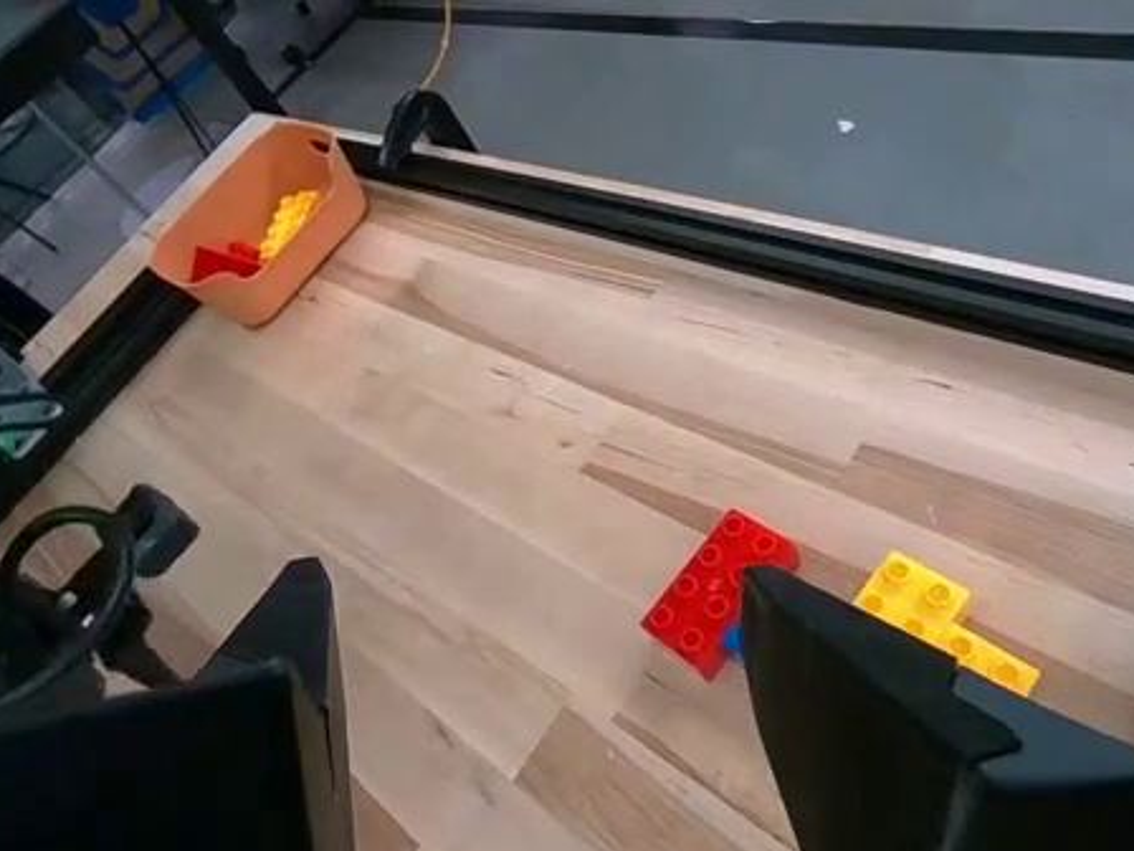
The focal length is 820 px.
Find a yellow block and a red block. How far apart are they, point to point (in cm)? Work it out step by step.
Yellow block: at (909, 596), depth ≈ 30.0 cm
Red block: at (689, 616), depth ≈ 33.1 cm
Offset in the image plane ≈ 7.7 cm
Depth offset = 33.1 - 30.0 = 3.1 cm
Distance = √(offset in the image plane² + depth offset²) = √(7.7² + 3.1²) = 8.3 cm
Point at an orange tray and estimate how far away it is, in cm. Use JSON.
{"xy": [292, 163], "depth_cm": 65.0}
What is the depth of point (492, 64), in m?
2.50
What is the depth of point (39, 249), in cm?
308.7
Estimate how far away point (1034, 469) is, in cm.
32.6
